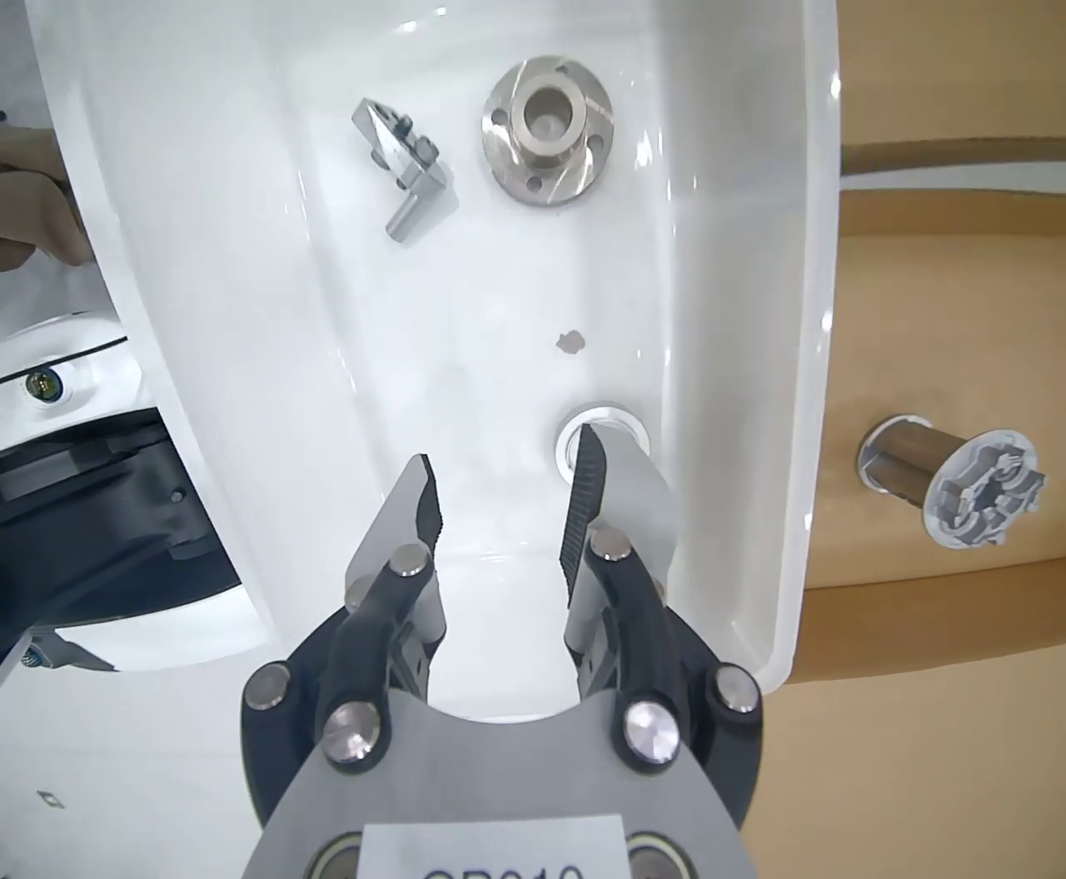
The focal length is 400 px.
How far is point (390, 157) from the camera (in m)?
0.167
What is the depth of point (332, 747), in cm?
5.3
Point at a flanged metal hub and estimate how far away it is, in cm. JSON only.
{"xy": [545, 120], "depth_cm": 17.0}
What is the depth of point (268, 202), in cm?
19.1
